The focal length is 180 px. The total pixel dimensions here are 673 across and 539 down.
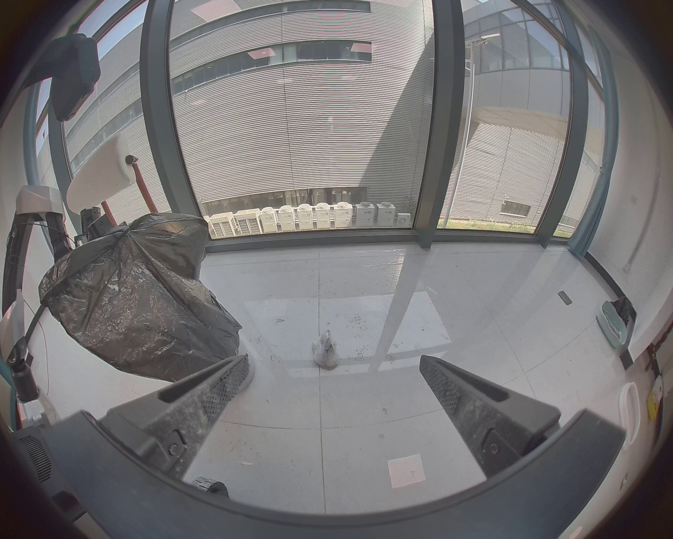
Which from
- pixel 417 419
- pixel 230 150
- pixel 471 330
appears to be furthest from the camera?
pixel 230 150

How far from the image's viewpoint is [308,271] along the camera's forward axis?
934 millimetres

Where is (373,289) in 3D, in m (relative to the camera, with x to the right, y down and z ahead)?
(0.177, 0.087, 0.833)

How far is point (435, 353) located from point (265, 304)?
2.371ft

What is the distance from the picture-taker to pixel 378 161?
35.64 inches

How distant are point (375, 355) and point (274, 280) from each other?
596 millimetres

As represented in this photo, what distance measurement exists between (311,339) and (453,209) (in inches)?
47.99

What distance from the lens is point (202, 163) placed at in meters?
0.818

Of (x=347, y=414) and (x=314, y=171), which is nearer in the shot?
(x=347, y=414)

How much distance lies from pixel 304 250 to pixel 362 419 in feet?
2.930

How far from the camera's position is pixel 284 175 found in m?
0.929

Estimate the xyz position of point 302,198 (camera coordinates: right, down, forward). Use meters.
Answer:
(-0.199, -0.428, 1.021)

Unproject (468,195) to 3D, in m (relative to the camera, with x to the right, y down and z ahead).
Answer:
(0.909, -0.519, 1.021)

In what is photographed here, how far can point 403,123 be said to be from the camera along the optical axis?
0.770 m

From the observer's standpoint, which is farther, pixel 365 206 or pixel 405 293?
pixel 365 206

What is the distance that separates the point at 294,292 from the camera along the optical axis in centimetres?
82.8

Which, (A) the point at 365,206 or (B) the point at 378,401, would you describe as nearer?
(B) the point at 378,401

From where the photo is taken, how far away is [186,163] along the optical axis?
2.614 ft

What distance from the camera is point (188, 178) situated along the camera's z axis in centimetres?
84.4

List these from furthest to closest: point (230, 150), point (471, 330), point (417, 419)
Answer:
1. point (230, 150)
2. point (471, 330)
3. point (417, 419)

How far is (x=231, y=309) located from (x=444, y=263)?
1161 millimetres

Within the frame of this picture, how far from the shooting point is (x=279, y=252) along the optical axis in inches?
42.20

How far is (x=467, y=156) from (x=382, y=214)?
674 mm
